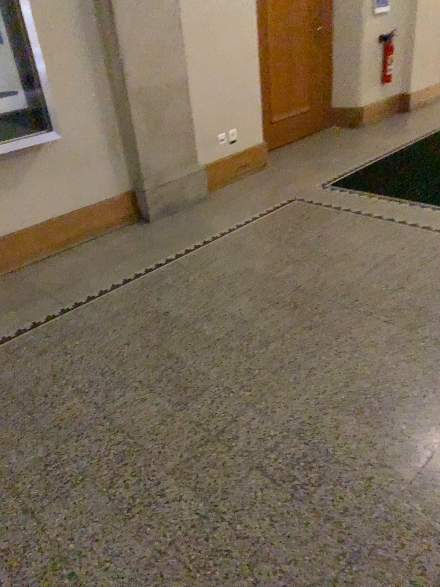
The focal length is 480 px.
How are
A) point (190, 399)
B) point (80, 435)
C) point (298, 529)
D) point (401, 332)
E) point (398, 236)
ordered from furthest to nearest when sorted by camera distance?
point (398, 236) > point (401, 332) > point (190, 399) > point (80, 435) > point (298, 529)

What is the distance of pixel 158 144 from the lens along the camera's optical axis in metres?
3.46

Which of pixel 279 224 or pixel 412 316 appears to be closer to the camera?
pixel 412 316

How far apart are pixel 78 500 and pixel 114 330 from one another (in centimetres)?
95

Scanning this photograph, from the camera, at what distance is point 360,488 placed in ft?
4.88

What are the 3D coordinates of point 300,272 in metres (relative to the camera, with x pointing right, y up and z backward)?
(0.45, 0.08, -2.68)

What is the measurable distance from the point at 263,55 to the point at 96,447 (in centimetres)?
379

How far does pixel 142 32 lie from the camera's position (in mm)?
3111

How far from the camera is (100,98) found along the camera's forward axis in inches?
126

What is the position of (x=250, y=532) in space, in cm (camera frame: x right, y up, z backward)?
(9, -71, -140)

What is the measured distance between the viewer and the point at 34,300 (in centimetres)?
271

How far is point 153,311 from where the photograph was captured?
2.49 m

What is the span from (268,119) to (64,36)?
2.20 m

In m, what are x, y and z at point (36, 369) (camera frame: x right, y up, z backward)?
(-0.81, -0.36, -2.16)

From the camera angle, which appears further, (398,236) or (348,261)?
(398,236)

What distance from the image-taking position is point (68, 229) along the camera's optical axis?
3.27 meters

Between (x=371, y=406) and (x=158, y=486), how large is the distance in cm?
81

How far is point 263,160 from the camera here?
4.51 meters

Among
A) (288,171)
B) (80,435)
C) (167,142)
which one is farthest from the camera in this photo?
(288,171)

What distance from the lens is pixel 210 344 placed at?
86.7 inches

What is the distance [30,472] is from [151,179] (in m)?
2.33

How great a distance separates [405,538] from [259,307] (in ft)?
4.18

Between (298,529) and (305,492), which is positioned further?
(305,492)
